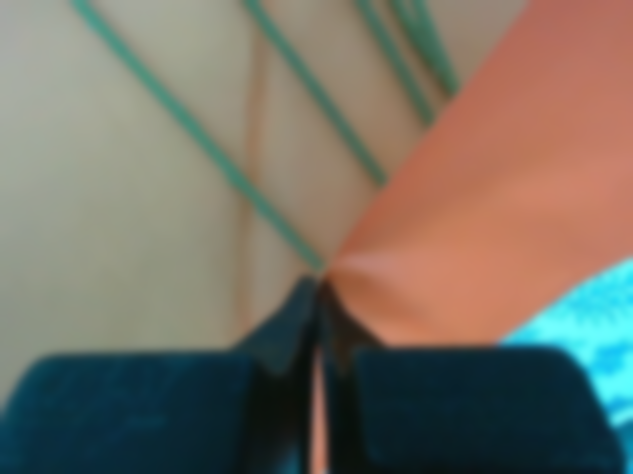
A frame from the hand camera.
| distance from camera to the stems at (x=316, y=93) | 0.17 m. |
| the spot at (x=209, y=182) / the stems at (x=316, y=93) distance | 0.06 m. |
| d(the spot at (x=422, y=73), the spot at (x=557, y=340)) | 0.14 m. |
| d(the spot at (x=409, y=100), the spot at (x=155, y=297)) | 0.14 m. |
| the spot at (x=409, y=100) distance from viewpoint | 0.17 m. |
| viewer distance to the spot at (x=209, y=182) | 0.17 m. |
